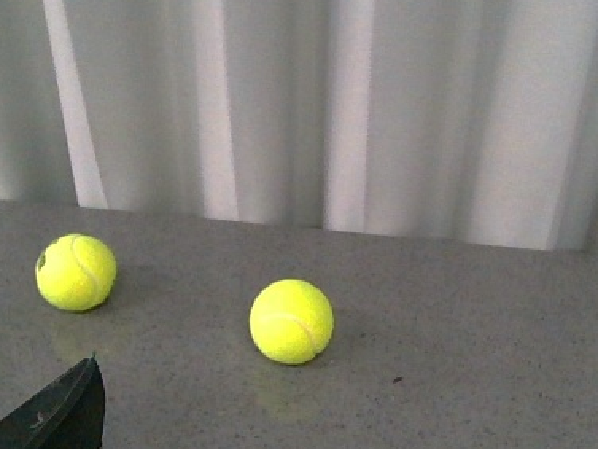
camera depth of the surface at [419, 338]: 54.2 cm
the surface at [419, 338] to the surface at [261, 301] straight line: 14.5 cm
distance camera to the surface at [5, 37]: 66.2 cm
